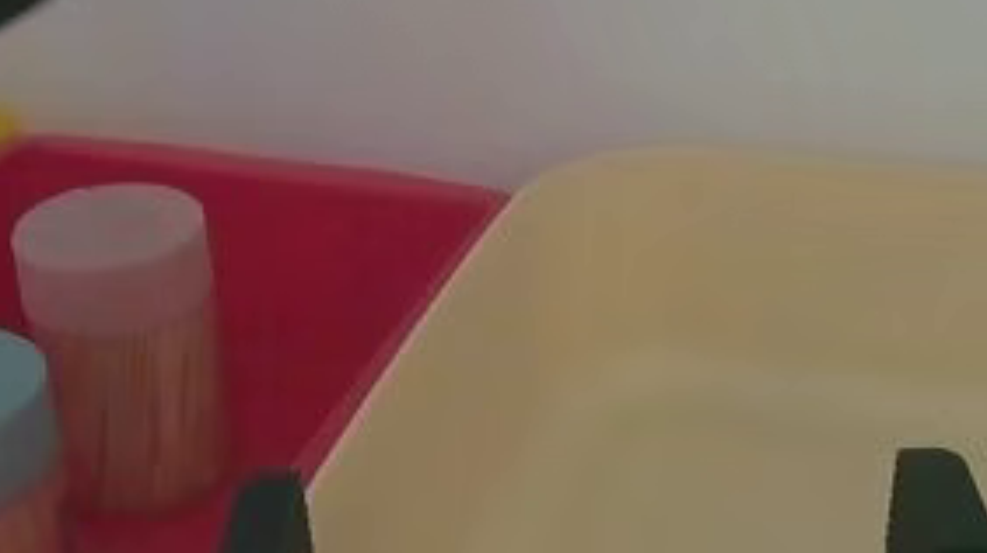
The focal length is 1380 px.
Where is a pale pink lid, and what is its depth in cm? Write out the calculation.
Location: (113, 257)
Endpoints: (18, 270), (205, 248)
Apparent span = √((205 - 18)² + (270 - 248)²) = 188 px
Real span ≈ 4.7 cm
Depth = focal length × real span / apparent span = 1380 × 4.7 / 188 = 34.5 cm
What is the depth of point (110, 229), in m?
0.359
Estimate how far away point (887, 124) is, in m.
0.414
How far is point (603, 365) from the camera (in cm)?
43.2
